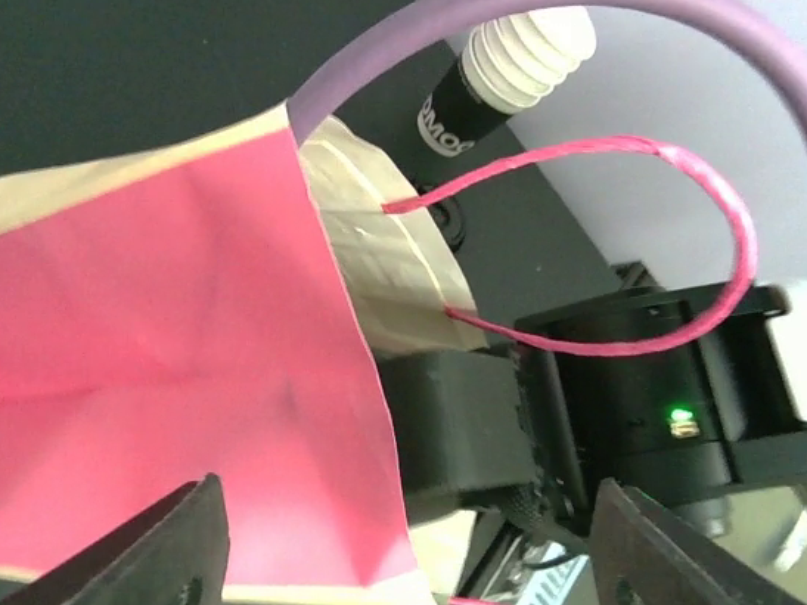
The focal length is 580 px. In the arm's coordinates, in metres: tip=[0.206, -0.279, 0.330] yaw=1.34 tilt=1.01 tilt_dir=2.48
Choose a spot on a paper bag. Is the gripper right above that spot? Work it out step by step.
Paper bag: pixel (145, 328)
Where the gripper would land: (116, 559)
Error right in the picture ≈ -0.038 m (as if seen from straight overhead; perspective puts the point's pixel right of the landing spot)
Error up in the picture ≈ 0.052 m
Picture right, in the arm's axes = (cos(yaw), sin(yaw)) = (cos(1.34), sin(1.34)) = (0.229, 0.973)
Picture up, in the arm's axes = (-sin(yaw), cos(yaw)) = (-0.973, 0.229)
Move = error right * picture right + error up * picture up = -0.038 * (0.229, 0.973) + 0.052 * (-0.973, 0.229) = (-0.059, -0.025) m
Goal = tip + move = (0.206, -0.279) + (-0.059, -0.025) = (0.147, -0.304) m
Distance to move = sqrt((-0.059)^2 + (-0.025)^2) = 0.064 m
Lined up (within 0.02 m)? 0.064 >= 0.02, so no
